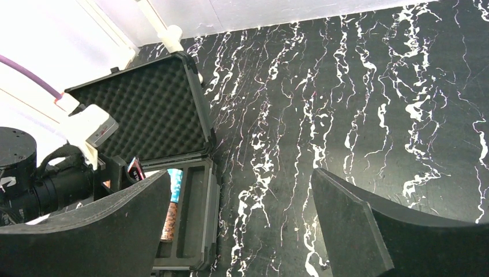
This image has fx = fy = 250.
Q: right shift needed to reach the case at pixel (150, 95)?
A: Nope.
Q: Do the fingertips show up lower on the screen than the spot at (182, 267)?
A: Nope.
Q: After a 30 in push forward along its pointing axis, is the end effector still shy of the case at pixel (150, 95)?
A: Nope.
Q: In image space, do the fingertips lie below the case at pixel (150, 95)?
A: Yep.
